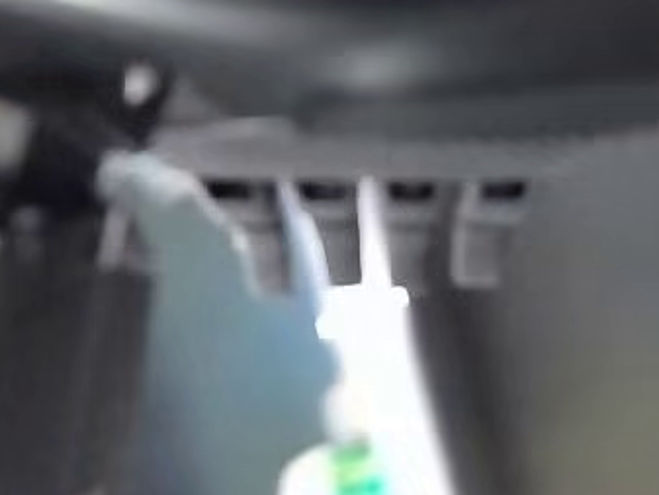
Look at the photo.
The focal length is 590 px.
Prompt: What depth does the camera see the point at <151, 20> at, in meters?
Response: About 0.056 m

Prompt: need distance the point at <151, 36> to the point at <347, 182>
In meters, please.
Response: About 0.063 m

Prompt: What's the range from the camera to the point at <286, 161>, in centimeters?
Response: About 7.7 cm

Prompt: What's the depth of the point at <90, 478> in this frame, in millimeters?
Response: About 90 mm

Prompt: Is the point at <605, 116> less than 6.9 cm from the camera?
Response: Yes

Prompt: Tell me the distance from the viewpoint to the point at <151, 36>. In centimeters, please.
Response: About 5.7 cm

